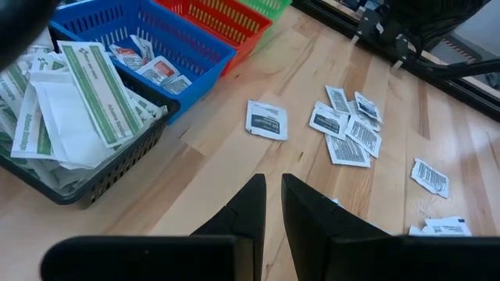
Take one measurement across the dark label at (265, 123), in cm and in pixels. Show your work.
True size ≈ 3.6 cm
Edges: (251, 119), (279, 127)
Size in the image = √((279 - 251)² + (127 - 119)²) = 29 px
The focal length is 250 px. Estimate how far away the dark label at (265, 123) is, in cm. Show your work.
Depth = focal length · true size / size in the image = 250 · 3.6 / 29 = 31.0 cm
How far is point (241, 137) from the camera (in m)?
0.286
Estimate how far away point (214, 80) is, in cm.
29.7
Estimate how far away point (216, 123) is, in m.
0.287
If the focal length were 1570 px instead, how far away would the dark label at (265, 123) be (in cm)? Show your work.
Depth = focal length · true size / size in the image = 1570 · 3.6 / 29 = 194.9 cm
